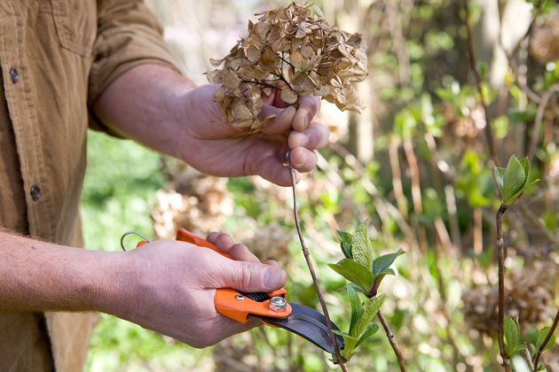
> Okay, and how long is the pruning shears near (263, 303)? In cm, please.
19.2 cm.
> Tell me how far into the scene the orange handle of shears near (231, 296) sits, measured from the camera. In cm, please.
82.1 cm.
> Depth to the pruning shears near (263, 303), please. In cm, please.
82.4 cm.
